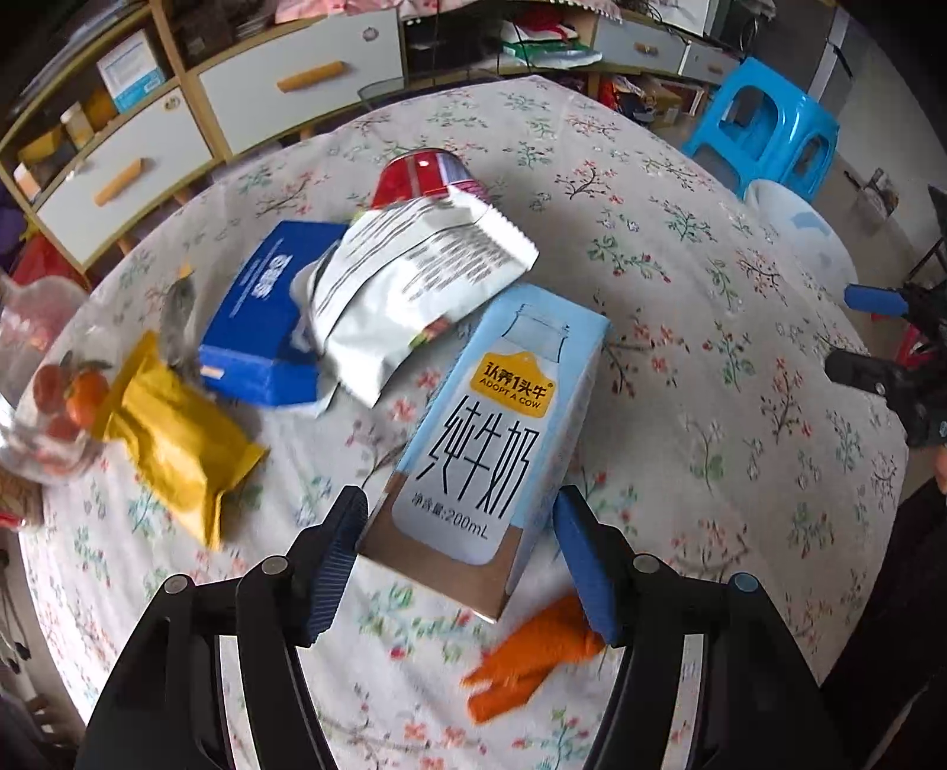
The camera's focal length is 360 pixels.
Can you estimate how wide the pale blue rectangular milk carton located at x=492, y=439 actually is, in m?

0.046 m

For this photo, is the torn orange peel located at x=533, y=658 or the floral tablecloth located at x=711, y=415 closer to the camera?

the torn orange peel

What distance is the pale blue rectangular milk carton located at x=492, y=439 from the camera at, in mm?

104 mm

